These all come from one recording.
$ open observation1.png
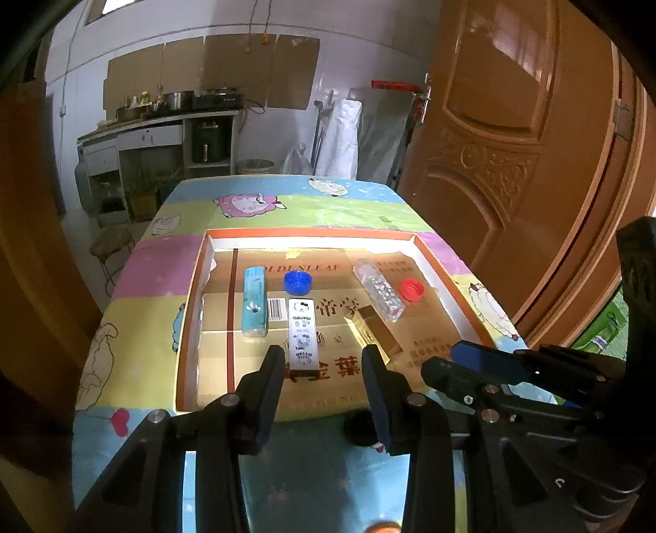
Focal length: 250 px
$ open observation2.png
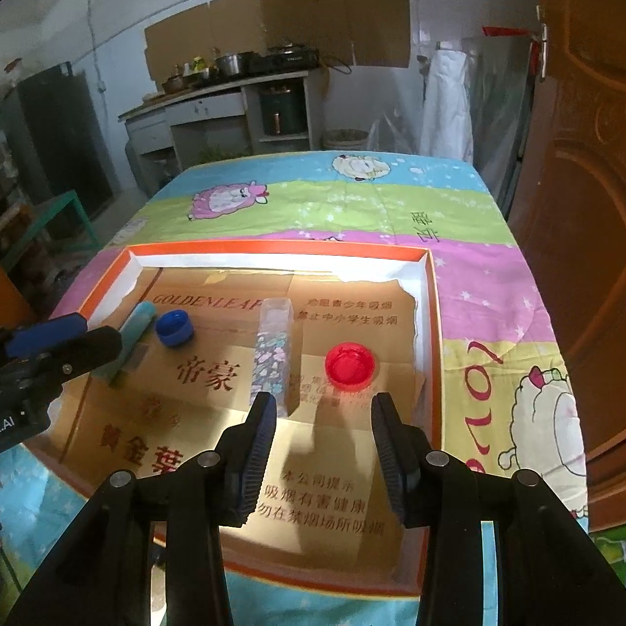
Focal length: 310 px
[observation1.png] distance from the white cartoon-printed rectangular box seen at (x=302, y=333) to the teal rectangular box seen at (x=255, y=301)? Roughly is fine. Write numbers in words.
six centimetres

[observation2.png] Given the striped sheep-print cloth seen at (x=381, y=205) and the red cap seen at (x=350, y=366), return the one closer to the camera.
the red cap

